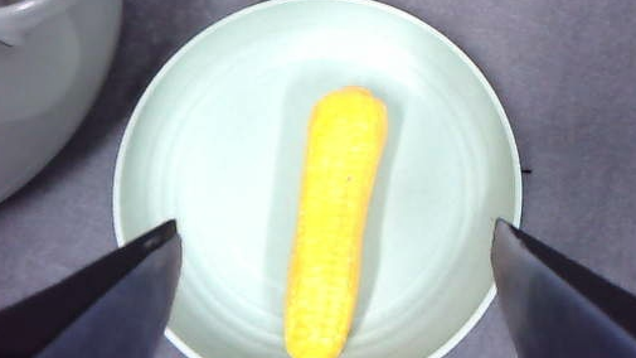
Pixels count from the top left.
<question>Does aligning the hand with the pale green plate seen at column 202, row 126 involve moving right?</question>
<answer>No.</answer>
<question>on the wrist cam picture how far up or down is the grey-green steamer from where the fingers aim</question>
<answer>Target offset 1.0 in up.</answer>
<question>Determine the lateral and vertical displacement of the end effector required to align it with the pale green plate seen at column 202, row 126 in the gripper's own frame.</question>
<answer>Move the gripper 2.9 in left and 1.6 in down.</answer>
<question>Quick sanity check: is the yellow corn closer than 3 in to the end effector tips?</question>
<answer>No.</answer>
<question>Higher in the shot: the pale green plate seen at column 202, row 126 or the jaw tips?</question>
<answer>In the shot, the pale green plate seen at column 202, row 126 appears higher than the jaw tips.</answer>
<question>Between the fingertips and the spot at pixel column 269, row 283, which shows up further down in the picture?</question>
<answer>The spot at pixel column 269, row 283 is further down in the picture.</answer>
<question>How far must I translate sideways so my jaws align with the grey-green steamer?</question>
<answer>4.9 in left, more or less.</answer>
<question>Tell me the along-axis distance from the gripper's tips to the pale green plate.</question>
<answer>Around 6.8 in to go.</answer>
